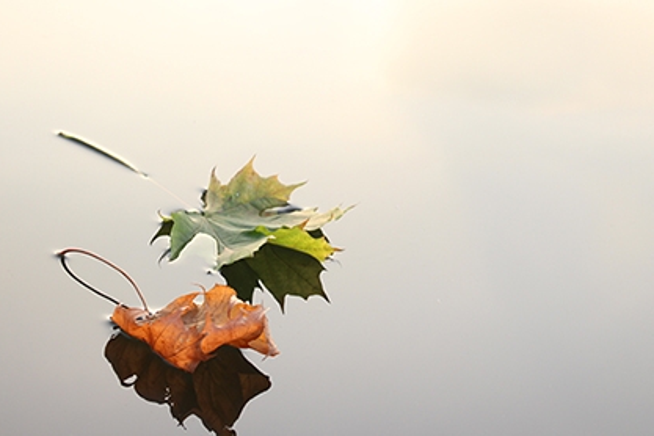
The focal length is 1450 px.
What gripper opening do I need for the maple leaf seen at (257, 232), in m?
Roughly 0.102 meters

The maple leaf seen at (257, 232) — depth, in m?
Roughly 0.873 meters

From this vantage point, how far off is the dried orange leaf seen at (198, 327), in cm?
Roughly 78.2 centimeters

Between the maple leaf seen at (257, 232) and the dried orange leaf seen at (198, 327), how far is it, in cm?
Roughly 10.7 centimeters

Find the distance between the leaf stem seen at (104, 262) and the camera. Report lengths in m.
Roughly 0.865 meters

